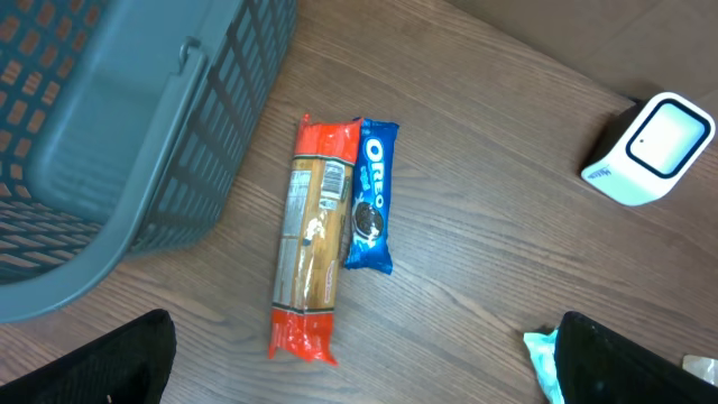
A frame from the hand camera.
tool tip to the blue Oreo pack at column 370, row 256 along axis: 29.7 centimeters
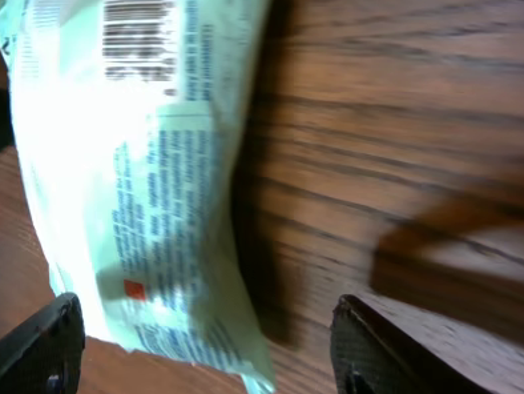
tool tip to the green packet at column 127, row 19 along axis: 1.7 centimeters
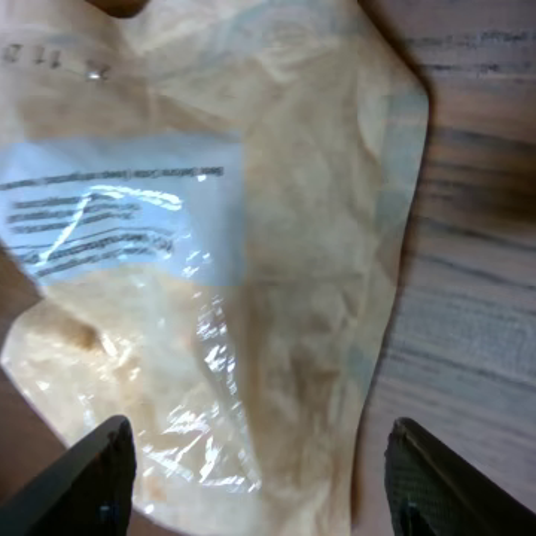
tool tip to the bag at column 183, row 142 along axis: 4.0 centimeters
